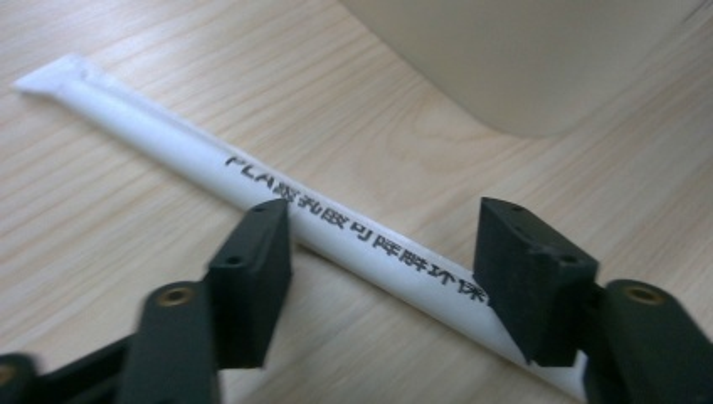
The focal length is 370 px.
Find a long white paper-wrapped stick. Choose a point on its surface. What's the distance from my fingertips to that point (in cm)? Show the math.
Where the fingertips would meet: pixel (387, 226), depth ≈ 11.4 cm
Long white paper-wrapped stick: pixel (404, 268), depth ≈ 10.3 cm
Ahead = object depth - fingertip depth = 10.3 - 11.4 = -1.1 cm
Right of the fingertips ≈ 0.4 cm
Down from the fingertips ≈ 1.1 cm
Straight-line distance = √(ahead² + right² + down²) = √((-1.1)² + 0.4² + 1.1²) = 1.6 cm
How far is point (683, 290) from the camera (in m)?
0.109
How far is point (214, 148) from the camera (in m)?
0.118
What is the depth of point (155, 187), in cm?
12.1
